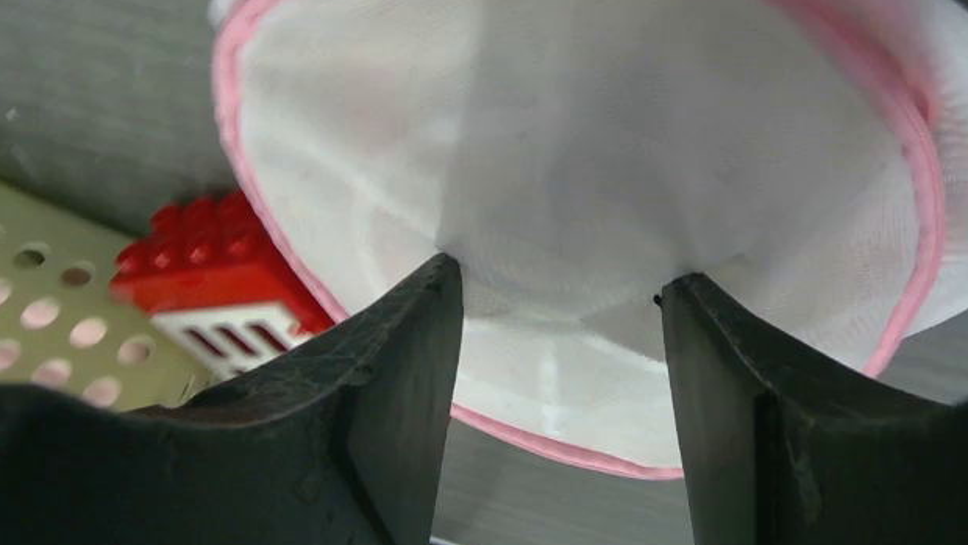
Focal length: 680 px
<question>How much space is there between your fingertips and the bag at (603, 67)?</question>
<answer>approx 5.4 cm</answer>
